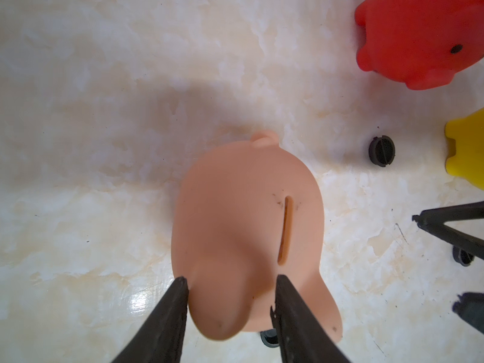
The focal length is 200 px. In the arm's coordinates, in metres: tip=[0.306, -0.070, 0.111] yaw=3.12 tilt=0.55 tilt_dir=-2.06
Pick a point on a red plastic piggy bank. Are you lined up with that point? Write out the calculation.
Red plastic piggy bank: at (427, 38)
Where the gripper would land: (230, 289)
Gap right in the image ≈ 0.181 m
Gap up in the image ≈ 0.158 m
Image right, in the arm's axes = (cos(yaw), sin(yaw)) = (cos(3.12), sin(3.12)) = (-1.000, 0.022)
Image up, in the arm's axes = (-sin(yaw), cos(yaw)) = (-0.022, -1.000)
Move = gap right × image right + gap up × image up = 0.181 × (-1.000, 0.022) + 0.158 × (-0.022, -1.000) = (-0.184, -0.154) m
Target = tip + move = (0.306, -0.070) + (-0.184, -0.154) = (0.122, -0.224) m
Length of the move = √((-0.184)² + (-0.154)²) = 0.240 m
Lined up (within 0.02 m)? 0.240 ≥ 0.02, so no
